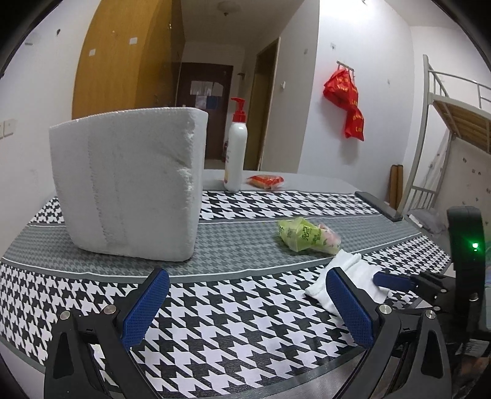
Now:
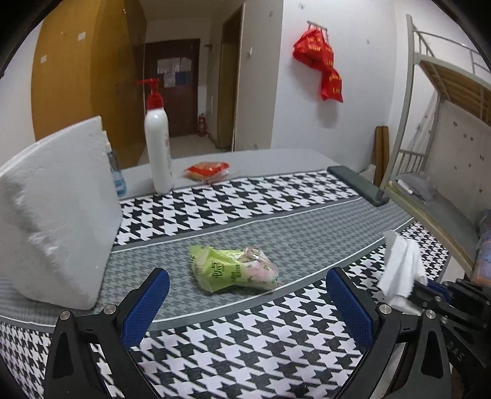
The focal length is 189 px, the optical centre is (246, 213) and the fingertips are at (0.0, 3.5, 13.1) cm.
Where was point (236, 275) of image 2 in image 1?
[316, 237]
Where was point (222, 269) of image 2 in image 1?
[309, 231]
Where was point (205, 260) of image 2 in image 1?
[297, 225]
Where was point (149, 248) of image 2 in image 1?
[235, 224]
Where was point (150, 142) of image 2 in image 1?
[234, 147]
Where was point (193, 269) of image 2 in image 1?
[284, 234]
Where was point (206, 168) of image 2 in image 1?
[267, 179]
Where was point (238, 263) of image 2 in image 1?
[319, 229]
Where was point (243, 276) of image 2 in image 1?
[321, 239]
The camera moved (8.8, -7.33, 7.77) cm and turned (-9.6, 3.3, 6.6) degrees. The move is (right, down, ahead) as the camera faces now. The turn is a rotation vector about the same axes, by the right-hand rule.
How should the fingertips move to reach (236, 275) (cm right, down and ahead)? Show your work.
Match in image 1: (316, 237)
Lens distortion: small
Without the rotation = (316, 237) rotated by (9.6, -3.3, -6.6) degrees = (304, 198)
Disparity in y = 198 - 275 = -77 px
Pixels from centre = 198 - 213 = -15 px
Depth = (focal length * move down - pixels from centre * move ahead) / disparity = (189 * (-7.33) - (-15) * 7.77) / (-77) = (-1385.37 - (-116.55)) / (-77) = -1268.82 / (-77) = 16.5 cm
Right of the camera ≈ -1.0 cm
Down from the camera ≈ 5.6 cm
From the fingertips = (right, down, depth) - fingertips = (-1.0, 5.6, 16.5) - (0.0, 3.5, 13.1) = (-1.0, 2.1, 3.4) cm
Between the fingers? no
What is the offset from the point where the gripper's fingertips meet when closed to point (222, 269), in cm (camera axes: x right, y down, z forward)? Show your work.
Match in image 1: (309, 231)
Lens distortion: small
Without the rotation = (309, 231) rotated by (9.6, -3.3, -6.6) degrees = (297, 193)
Disparity in y = 193 - 269 = -76 px
Pixels from centre = 193 - 213 = -20 px
Depth = (focal length * move down - pixels from centre * move ahead) / disparity = (189 * (-7.33) - (-20) * 7.77) / (-76) = (-1385.37 - (-155.4)) / (-76) = -1229.97 / (-76) = 16.2 cm
Right of the camera = (x - centre x) * depth / focal length = (222 - 246) * 16.2 / 189 = -2.1 cm
Down from the camera = (y - centre y) * depth / focal length = (269 - 213) * 16.2 / 189 = 4.8 cm
From the fingertips = (right, down, depth) - fingertips = (-2.1, 4.8, 16.2) - (0.0, 3.5, 13.1) = (-2.1, 1.3, 3.1) cm
Between the fingers? no
